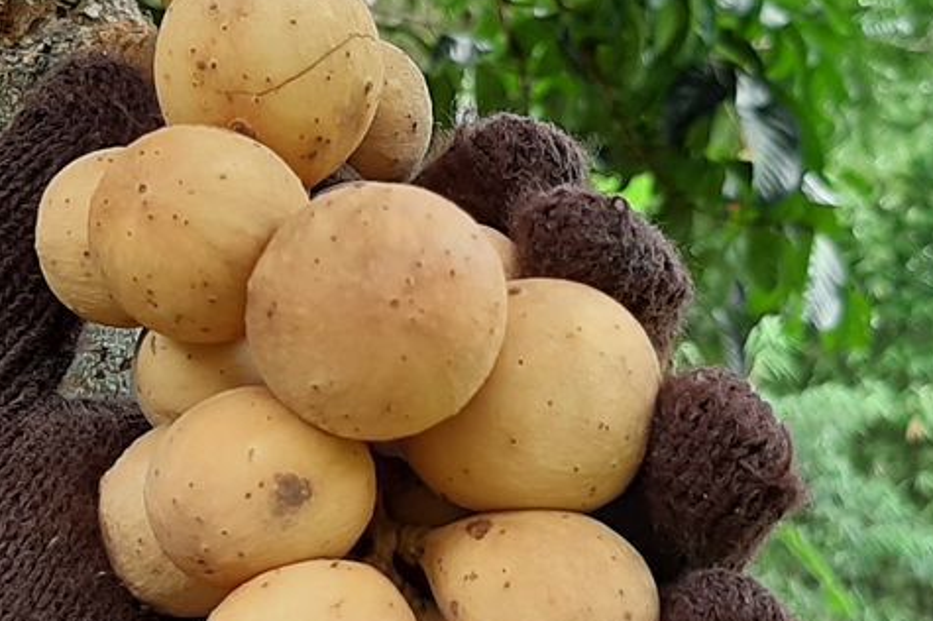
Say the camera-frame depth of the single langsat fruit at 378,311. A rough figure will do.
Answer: About 34 centimeters.
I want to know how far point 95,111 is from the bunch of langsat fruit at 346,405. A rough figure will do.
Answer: About 9 centimeters.
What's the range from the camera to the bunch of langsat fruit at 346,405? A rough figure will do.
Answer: About 34 centimeters.
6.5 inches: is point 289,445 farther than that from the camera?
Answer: Yes.
